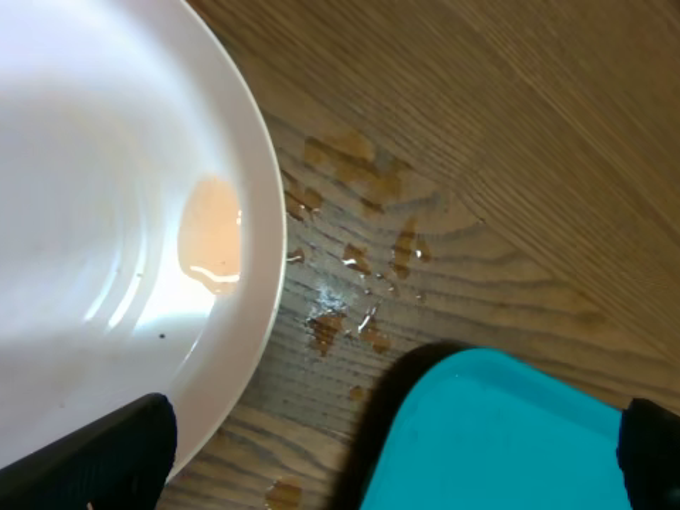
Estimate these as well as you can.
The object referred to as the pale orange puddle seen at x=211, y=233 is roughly 4 centimetres long.
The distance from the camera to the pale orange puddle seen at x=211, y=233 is 16 centimetres.
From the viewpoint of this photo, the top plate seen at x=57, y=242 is 14 centimetres away.
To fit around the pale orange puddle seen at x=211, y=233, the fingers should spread 2 centimetres.
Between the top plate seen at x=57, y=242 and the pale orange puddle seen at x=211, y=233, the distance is 5 centimetres.
